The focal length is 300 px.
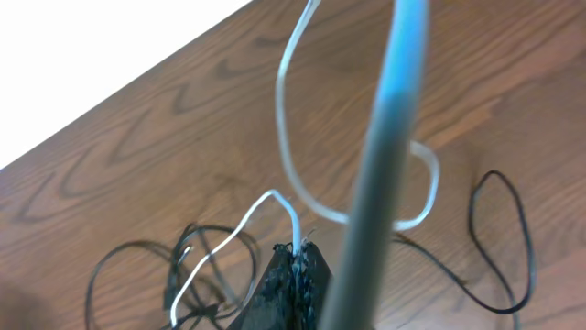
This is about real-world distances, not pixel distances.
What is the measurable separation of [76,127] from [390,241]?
1.778 feet

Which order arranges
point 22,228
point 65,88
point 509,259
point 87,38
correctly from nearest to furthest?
point 509,259
point 87,38
point 65,88
point 22,228

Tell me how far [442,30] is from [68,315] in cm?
70.2

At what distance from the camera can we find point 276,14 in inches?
18.38

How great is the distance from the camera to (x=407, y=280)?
37.2cm

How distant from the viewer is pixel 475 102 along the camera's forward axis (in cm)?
38.8

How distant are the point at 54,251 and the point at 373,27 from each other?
2.015ft

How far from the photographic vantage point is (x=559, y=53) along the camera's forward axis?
0.375 m

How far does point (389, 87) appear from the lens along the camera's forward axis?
0.414 metres

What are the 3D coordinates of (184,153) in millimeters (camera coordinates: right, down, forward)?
(-164, -16, 461)

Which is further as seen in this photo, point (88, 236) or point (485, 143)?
point (88, 236)

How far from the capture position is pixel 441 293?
14.27 inches

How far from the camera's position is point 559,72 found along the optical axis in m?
0.372

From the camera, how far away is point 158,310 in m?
0.431

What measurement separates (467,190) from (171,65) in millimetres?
479

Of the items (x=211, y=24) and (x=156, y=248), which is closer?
(x=156, y=248)

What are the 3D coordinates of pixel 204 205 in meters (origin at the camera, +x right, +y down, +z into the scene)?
(-0.127, 0.063, 0.442)
